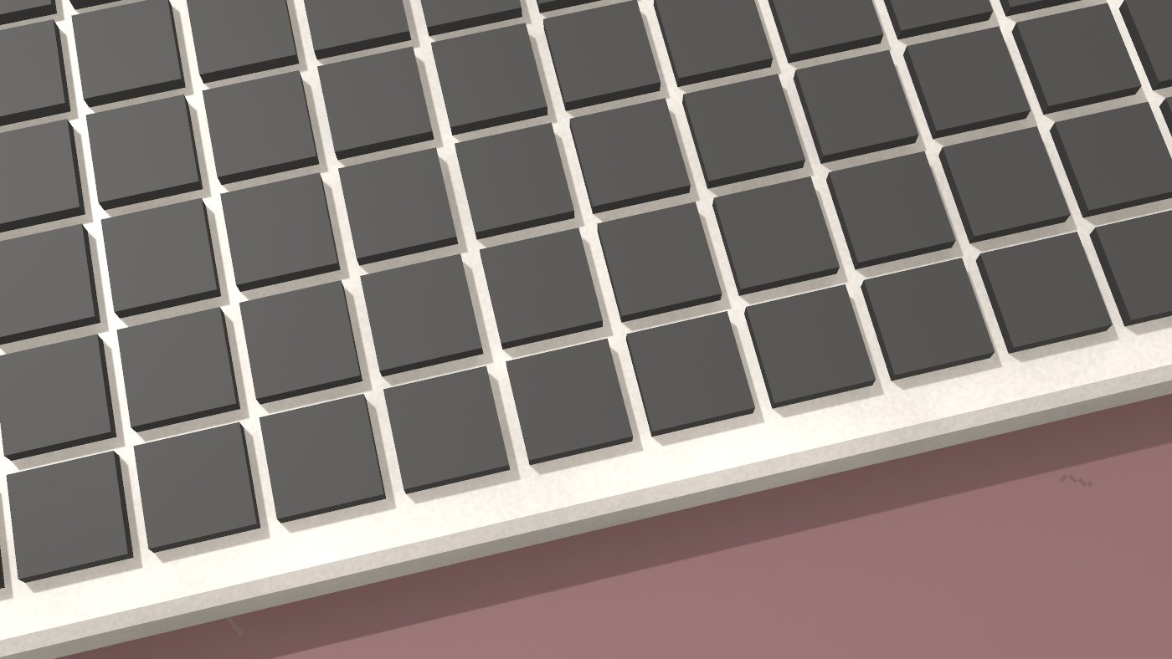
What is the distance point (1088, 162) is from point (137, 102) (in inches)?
6.09

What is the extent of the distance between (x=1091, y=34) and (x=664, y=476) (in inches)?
4.06

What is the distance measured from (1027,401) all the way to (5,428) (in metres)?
0.155

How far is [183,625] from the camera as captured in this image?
0.755ft

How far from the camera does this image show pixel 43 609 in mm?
220

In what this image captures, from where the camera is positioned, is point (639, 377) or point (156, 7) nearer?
point (639, 377)

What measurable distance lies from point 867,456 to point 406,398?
0.071 m

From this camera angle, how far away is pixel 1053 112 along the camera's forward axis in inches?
9.74

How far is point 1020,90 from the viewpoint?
0.245 meters

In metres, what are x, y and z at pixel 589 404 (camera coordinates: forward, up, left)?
(0.228, -0.011, -0.001)

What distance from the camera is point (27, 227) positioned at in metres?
0.241

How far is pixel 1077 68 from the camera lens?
9.72 inches

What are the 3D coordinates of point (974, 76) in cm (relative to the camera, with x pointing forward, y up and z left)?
(24.6, 4.1, -6.3)

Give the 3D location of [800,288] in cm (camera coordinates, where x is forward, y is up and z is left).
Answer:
(23.7, 0.6, -3.4)

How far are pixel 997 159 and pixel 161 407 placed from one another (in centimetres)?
13.6

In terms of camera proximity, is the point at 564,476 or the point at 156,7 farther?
the point at 156,7

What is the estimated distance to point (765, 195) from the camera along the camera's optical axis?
0.239m

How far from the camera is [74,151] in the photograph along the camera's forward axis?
24.4cm

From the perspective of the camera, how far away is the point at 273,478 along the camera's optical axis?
224 mm

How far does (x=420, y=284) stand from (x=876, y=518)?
0.081 meters

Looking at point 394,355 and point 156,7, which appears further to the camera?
point 156,7
